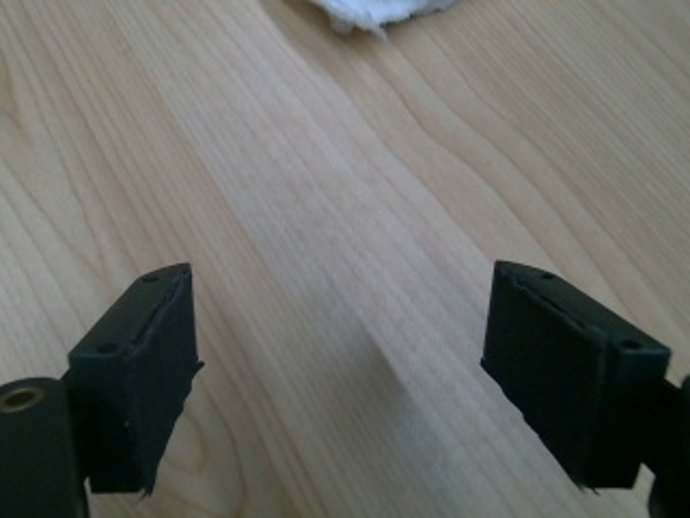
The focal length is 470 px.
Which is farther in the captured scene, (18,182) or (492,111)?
(492,111)

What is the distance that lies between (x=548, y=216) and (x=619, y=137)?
5.0 cm

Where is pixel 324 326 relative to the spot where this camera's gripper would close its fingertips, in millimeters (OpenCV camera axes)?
(-4, 12, 12)

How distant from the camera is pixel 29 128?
0.392ft

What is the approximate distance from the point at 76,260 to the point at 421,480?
0.103 m

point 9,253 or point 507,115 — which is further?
point 507,115

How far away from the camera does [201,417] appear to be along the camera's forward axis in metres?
0.109

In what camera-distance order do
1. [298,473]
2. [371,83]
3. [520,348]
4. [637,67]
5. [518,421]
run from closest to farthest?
[520,348]
[298,473]
[518,421]
[371,83]
[637,67]

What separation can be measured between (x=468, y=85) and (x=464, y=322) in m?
0.085

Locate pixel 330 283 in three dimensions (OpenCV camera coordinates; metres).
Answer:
(-0.004, 0.007, 0.129)

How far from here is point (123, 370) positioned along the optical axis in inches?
2.34

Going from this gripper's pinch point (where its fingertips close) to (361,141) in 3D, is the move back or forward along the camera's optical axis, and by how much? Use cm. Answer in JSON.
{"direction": "forward", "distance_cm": 3.5}

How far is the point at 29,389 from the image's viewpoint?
58 mm

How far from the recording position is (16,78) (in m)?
0.123

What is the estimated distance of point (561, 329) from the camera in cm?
7.8

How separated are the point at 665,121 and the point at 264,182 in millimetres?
156

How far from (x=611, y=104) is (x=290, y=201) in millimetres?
131

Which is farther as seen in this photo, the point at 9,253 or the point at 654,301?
the point at 654,301

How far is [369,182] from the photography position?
0.470ft

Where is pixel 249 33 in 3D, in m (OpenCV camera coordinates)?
(-0.031, -0.073, 0.149)

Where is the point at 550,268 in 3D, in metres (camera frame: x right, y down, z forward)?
(0.063, 0.003, 0.151)

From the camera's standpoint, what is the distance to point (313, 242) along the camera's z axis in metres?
0.132

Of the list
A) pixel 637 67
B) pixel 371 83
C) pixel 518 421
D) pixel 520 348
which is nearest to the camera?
pixel 520 348

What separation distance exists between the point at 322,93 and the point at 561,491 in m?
0.133

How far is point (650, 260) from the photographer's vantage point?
0.535ft

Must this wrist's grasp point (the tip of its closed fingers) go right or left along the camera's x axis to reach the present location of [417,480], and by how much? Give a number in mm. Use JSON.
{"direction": "right", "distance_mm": 20}

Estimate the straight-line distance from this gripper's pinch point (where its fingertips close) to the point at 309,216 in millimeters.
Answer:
30
